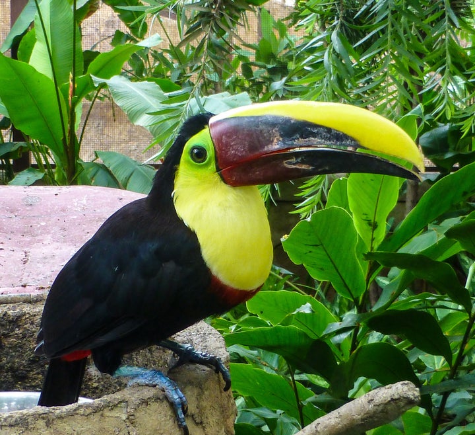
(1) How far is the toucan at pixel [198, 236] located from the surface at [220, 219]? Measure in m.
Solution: 0.021
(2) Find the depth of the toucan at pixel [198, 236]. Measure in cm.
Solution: 77.6
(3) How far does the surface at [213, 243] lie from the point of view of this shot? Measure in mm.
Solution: 770
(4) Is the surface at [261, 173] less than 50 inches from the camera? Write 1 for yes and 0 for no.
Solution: 1
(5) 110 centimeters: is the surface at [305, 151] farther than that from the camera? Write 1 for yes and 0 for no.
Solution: 0
